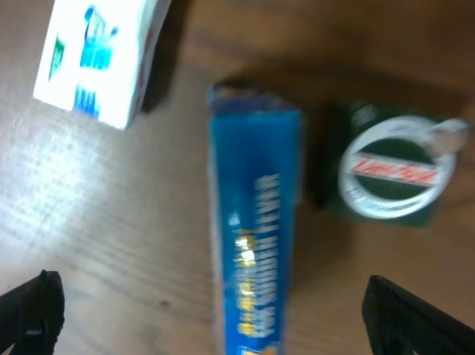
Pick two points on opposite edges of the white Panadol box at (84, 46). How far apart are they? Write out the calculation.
True size ≈ 5.0 cm
Edge pixels: (46, 36), (149, 65)
Size in pixels = sqrt((149 - 46)^2 + (65 - 36)^2) = 107 px
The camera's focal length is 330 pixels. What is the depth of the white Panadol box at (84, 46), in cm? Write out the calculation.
Distance from the camera = focal length * true size / size in pixels = 330 * 5.0 / 107 = 15.4 cm
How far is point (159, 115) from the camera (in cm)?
19.5
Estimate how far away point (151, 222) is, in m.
0.22
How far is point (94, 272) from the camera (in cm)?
23.4
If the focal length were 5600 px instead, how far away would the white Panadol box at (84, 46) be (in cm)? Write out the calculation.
Distance from the camera = focal length * true size / size in pixels = 5600 * 5.0 / 107 = 261.7 cm
